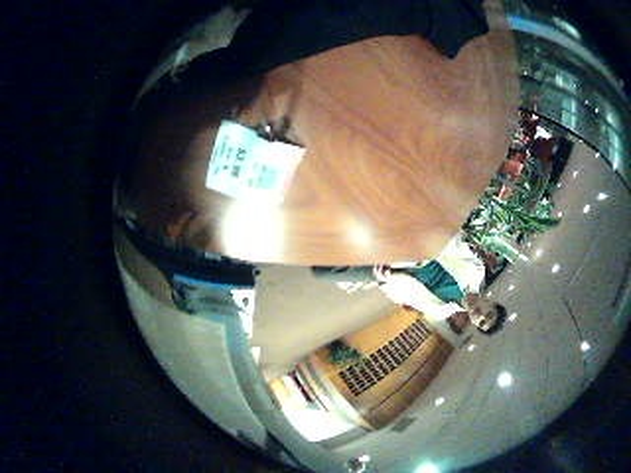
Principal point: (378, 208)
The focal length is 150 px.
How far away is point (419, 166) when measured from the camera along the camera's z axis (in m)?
0.145

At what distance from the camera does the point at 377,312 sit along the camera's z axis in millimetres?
3515

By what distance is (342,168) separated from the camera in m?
0.096

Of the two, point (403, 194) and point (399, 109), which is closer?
point (399, 109)

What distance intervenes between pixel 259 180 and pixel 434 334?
272.00 inches

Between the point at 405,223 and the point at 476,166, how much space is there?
0.199m

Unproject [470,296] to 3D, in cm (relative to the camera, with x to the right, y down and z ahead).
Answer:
(53.9, 51.9, 69.8)

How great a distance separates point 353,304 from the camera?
90.09 inches

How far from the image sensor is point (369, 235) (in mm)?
156

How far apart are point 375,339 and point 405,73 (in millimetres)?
5391

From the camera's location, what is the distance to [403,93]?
3.53 inches

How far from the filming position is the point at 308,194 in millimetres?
91

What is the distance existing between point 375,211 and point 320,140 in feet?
0.269

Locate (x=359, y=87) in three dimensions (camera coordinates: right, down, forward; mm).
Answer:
(-11, -72, 72)

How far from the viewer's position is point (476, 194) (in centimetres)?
35.5

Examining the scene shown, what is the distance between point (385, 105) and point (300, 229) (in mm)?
106

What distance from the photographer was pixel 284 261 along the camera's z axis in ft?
0.345

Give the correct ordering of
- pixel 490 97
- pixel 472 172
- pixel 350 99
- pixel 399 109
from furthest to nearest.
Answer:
pixel 472 172 → pixel 490 97 → pixel 399 109 → pixel 350 99

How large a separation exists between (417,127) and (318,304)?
7.060ft

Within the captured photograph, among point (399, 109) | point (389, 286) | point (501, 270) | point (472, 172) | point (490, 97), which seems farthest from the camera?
point (501, 270)

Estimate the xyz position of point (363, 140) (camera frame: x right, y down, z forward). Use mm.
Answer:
(-10, -46, 94)

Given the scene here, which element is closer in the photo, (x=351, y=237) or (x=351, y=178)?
(x=351, y=178)

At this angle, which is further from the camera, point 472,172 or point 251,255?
point 472,172
